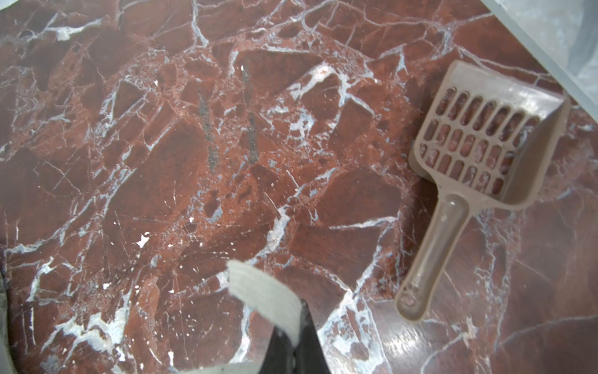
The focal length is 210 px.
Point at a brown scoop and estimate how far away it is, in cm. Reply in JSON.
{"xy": [493, 127], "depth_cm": 18.5}
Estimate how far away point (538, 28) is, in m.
0.20
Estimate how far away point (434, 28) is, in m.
0.21
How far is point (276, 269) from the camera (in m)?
0.18
